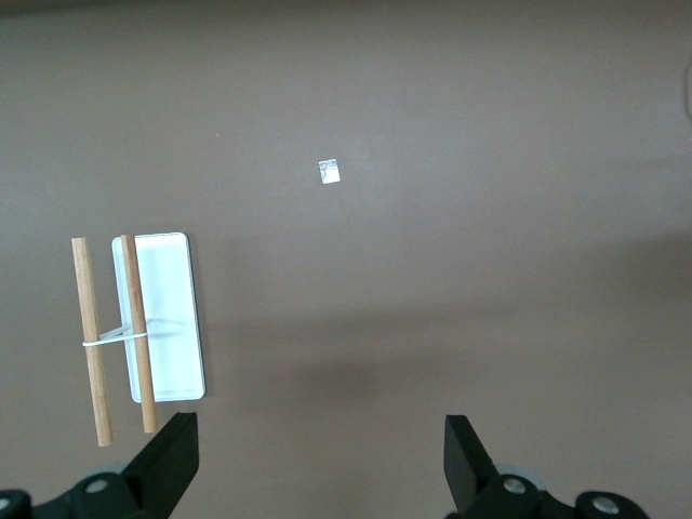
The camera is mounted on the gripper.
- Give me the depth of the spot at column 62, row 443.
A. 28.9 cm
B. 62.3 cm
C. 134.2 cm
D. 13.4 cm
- B.
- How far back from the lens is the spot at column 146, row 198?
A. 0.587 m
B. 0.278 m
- A.
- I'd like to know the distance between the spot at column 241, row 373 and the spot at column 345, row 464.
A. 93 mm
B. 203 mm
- B.
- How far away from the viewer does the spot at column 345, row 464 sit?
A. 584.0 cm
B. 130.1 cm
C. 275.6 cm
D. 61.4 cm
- D.
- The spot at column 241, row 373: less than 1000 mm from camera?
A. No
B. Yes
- B.
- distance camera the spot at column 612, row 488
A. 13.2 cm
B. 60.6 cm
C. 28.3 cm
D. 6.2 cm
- B.
